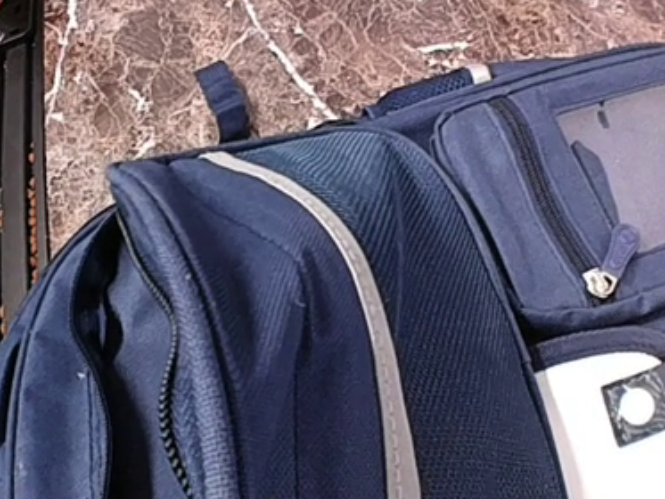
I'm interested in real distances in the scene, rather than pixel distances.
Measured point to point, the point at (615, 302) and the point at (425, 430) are 0.11 m apart.
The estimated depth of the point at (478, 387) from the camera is 0.20 m.
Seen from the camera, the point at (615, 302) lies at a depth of 0.24 m.
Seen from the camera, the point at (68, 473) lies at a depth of 0.19 m.
